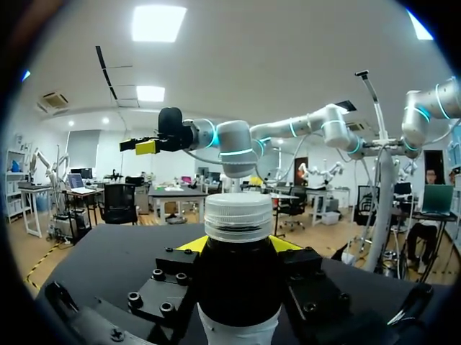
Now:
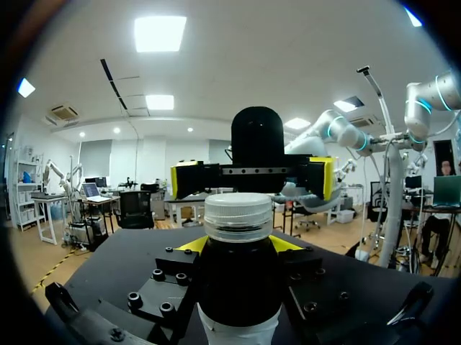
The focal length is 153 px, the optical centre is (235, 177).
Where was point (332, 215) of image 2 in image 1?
[317, 217]
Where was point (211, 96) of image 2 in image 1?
[202, 90]
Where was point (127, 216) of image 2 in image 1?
[111, 209]
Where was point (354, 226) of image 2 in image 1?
[339, 228]
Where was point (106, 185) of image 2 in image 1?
[92, 177]
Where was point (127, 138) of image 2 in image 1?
[115, 129]
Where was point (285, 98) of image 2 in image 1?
[277, 98]
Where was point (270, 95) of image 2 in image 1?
[262, 93]
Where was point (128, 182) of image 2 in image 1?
[114, 175]
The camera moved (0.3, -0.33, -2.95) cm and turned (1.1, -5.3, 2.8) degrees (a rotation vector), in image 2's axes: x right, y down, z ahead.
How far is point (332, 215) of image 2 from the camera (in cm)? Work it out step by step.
Same point in image 1: (317, 217)
Lens distortion: too large to triangulate
Estimated depth ≈ 350.4 cm
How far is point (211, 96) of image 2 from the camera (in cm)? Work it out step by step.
Same point in image 1: (202, 90)
Lens distortion: too large to triangulate
Estimated depth ≈ 201.6 cm
